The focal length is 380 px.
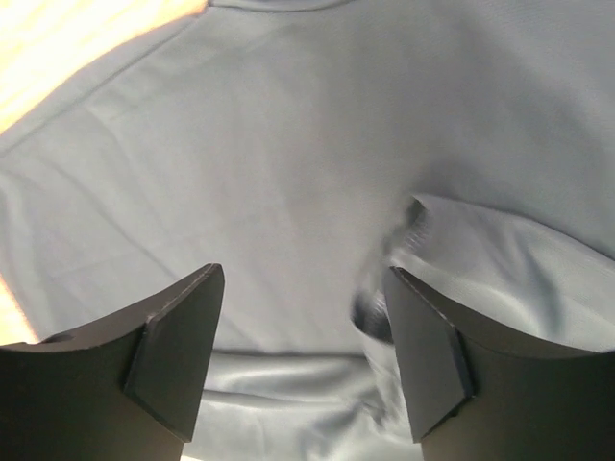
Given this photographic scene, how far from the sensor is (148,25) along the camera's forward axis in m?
0.196

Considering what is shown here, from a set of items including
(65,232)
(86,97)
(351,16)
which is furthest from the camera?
(65,232)

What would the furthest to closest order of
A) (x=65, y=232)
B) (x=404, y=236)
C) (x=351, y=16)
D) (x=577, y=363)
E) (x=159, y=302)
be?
(x=65, y=232)
(x=404, y=236)
(x=351, y=16)
(x=159, y=302)
(x=577, y=363)

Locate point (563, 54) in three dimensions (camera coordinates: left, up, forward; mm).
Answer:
(-89, 62, 130)

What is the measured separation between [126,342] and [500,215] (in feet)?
0.486

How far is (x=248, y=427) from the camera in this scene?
0.976 feet

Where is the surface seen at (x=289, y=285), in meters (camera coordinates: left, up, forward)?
(0.011, -0.033, 0.224)

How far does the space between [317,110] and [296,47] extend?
0.095ft

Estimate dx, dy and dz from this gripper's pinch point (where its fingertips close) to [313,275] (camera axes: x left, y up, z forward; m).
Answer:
(-0.005, -0.008, 0.064)

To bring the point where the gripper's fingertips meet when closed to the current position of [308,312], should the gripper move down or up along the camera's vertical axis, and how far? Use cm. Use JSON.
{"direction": "down", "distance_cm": 3.2}

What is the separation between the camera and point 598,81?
12.9 centimetres

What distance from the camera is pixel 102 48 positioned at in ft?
0.705

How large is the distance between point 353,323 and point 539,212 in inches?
4.23

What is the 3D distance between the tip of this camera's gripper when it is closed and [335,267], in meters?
0.058

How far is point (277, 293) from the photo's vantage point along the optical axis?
0.230m

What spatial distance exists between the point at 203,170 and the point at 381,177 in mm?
105

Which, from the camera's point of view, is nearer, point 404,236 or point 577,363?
point 577,363

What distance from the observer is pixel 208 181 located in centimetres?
22.0

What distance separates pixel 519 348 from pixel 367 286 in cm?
13.2

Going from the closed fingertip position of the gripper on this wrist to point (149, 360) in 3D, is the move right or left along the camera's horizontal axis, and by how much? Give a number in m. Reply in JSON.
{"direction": "left", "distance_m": 0.033}

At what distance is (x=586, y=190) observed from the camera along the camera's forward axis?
0.469 ft

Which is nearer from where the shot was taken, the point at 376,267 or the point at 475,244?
the point at 475,244

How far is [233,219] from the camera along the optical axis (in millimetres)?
223

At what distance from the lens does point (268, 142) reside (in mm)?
193

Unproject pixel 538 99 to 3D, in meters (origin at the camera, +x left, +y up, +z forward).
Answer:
(-0.085, 0.049, 0.138)

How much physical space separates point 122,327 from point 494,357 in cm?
7.6

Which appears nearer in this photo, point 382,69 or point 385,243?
point 382,69
